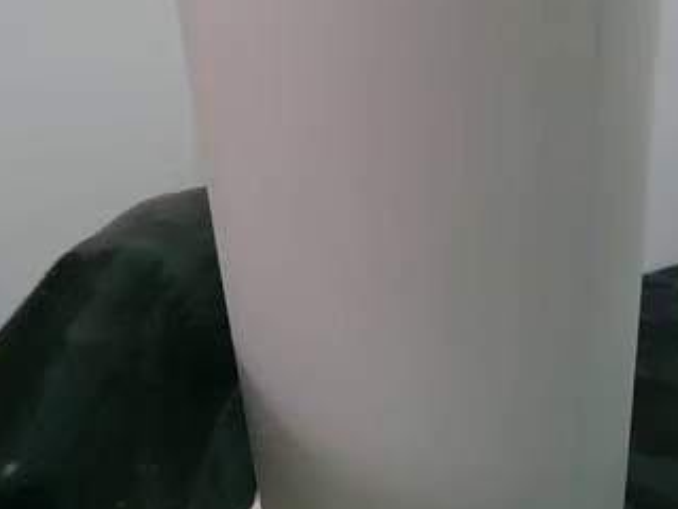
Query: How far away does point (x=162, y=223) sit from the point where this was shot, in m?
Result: around 0.081 meters
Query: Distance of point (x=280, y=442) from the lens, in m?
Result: around 0.077 meters
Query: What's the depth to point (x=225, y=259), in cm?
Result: around 7.3 centimeters
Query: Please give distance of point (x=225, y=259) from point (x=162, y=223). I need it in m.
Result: around 0.011 meters
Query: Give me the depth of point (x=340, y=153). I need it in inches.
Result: around 2.4 inches
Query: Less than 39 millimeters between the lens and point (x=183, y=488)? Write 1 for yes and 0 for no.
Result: 0
